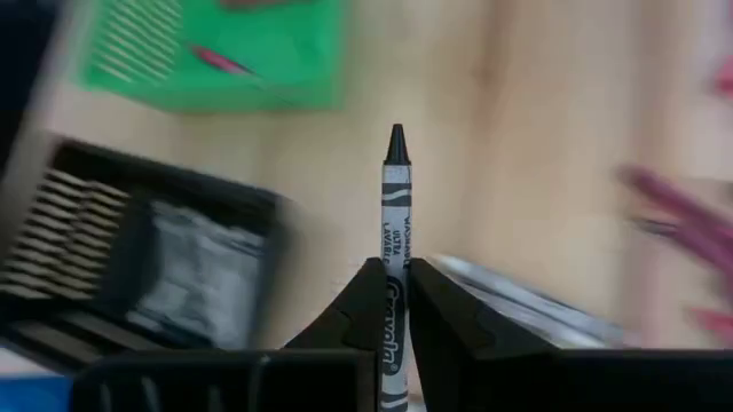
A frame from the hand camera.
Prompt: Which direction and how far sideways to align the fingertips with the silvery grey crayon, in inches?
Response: 0.1 inches left, more or less.

